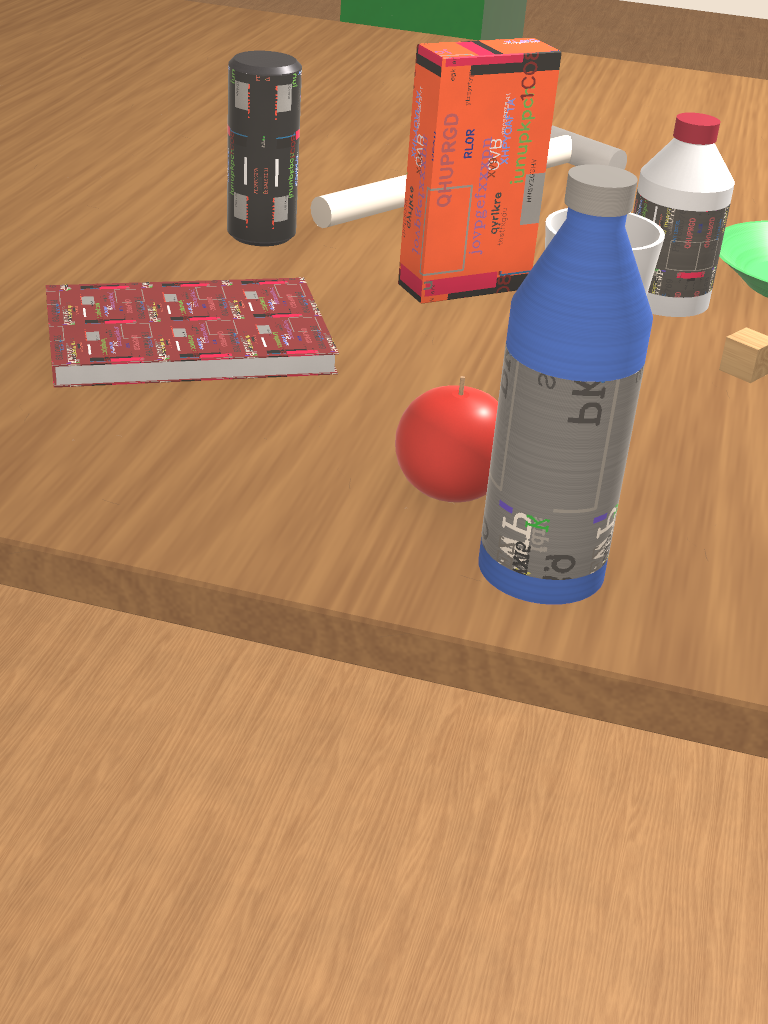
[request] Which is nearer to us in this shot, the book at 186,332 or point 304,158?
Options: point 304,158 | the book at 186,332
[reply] the book at 186,332
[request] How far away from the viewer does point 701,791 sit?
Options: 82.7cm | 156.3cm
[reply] 156.3cm
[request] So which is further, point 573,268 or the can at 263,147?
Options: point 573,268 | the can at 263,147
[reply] the can at 263,147
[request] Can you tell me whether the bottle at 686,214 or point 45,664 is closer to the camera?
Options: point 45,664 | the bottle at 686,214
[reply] the bottle at 686,214
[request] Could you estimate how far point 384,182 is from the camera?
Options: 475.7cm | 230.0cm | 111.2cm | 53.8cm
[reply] 111.2cm
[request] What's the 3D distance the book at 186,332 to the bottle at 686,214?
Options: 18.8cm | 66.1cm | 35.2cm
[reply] 35.2cm
